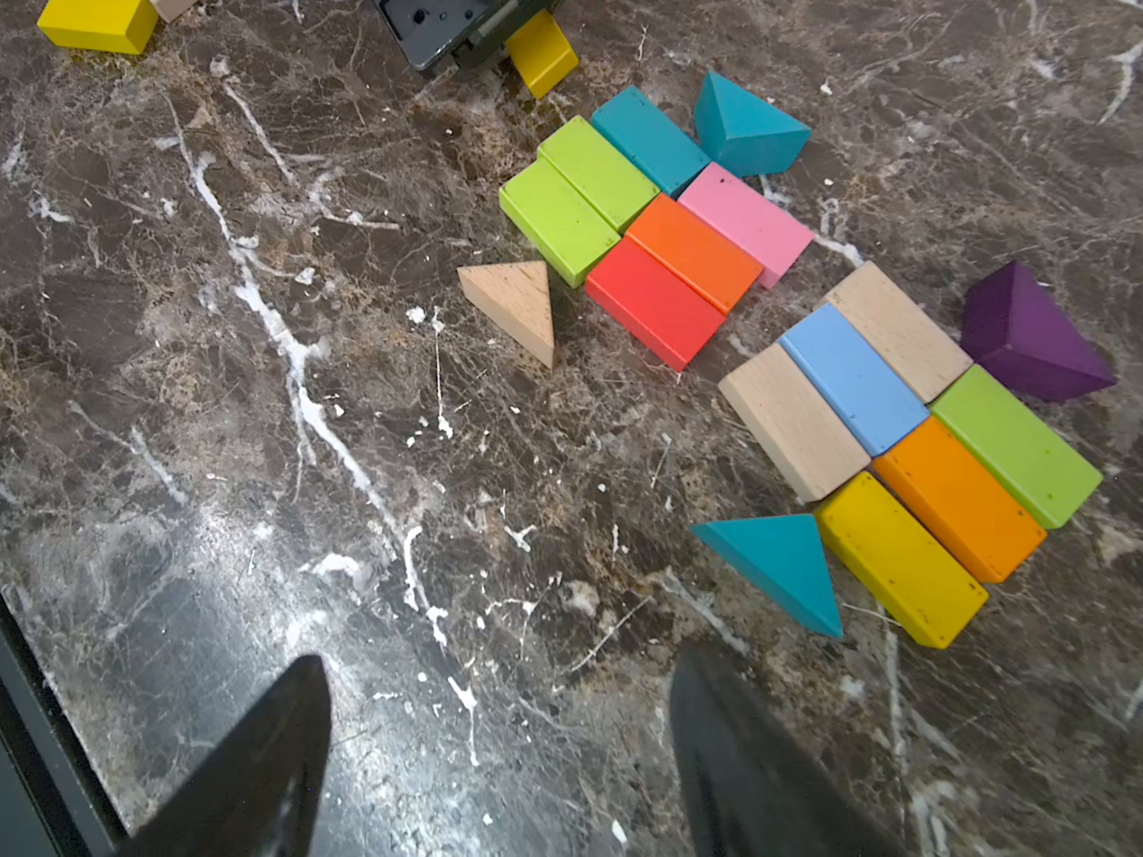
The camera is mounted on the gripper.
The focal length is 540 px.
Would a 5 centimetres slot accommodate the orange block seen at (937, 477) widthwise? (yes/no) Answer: yes
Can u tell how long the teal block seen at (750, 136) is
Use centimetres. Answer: 5.6
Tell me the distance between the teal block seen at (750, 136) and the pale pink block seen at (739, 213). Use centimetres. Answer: 3.3
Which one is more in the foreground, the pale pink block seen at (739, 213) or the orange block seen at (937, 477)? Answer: orange block
